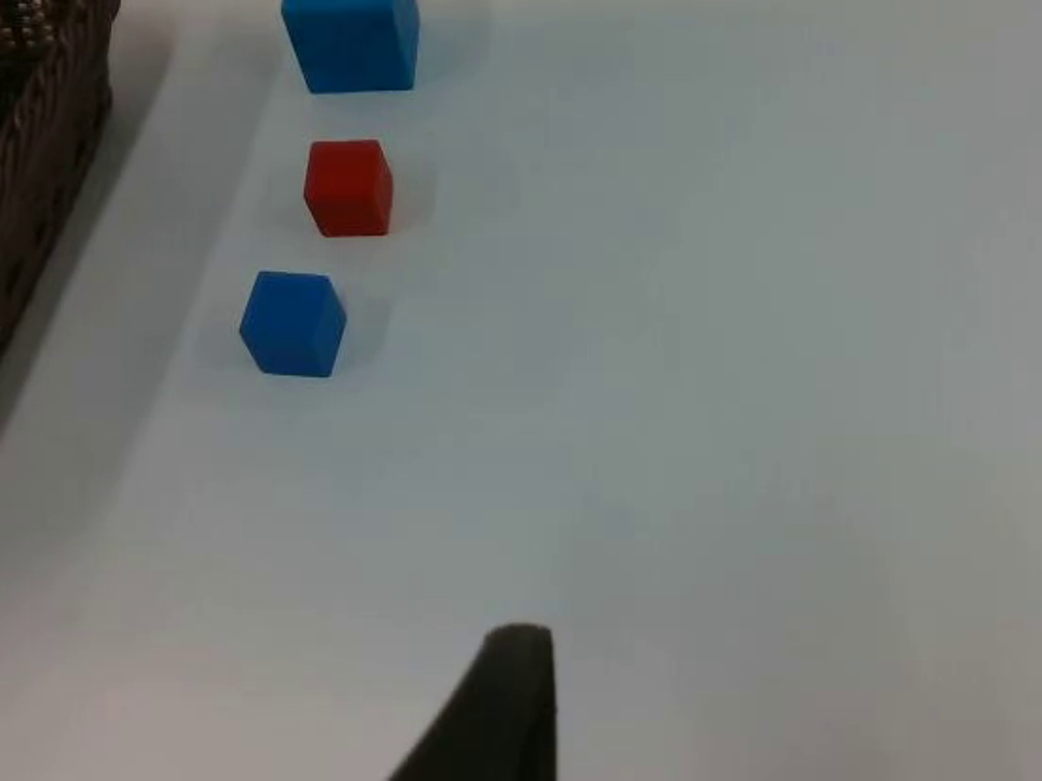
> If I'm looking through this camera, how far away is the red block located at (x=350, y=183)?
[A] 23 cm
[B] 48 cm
B
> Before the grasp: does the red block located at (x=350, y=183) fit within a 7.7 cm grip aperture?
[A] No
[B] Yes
B
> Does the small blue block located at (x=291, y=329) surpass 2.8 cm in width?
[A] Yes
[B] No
A
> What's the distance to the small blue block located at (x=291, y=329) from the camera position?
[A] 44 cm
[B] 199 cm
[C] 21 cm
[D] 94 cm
A
